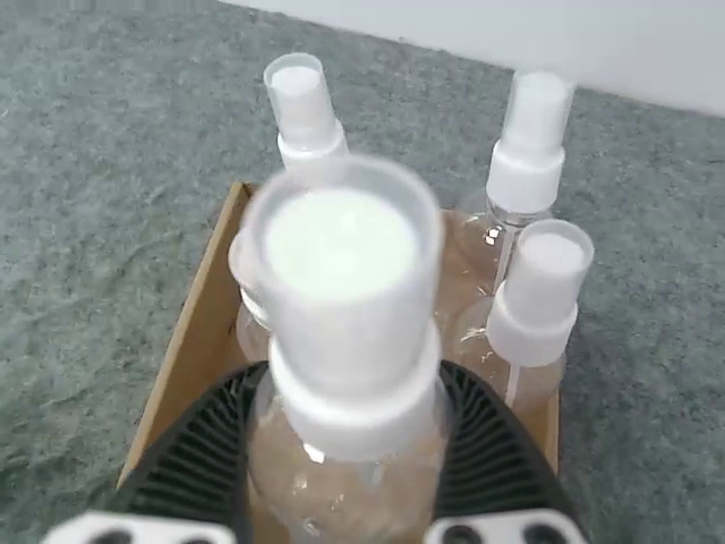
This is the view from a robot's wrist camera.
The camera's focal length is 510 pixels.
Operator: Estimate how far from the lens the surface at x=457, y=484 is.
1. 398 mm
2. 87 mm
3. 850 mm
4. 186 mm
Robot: 2. 87 mm
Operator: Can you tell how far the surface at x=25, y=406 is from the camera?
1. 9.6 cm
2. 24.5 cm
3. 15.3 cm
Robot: 2. 24.5 cm
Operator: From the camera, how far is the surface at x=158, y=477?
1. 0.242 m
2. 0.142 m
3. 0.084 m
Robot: 3. 0.084 m
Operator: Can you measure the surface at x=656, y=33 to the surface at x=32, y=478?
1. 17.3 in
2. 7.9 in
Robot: 1. 17.3 in
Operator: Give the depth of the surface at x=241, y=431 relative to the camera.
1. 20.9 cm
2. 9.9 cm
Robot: 2. 9.9 cm
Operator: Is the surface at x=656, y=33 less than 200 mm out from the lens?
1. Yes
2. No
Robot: 2. No
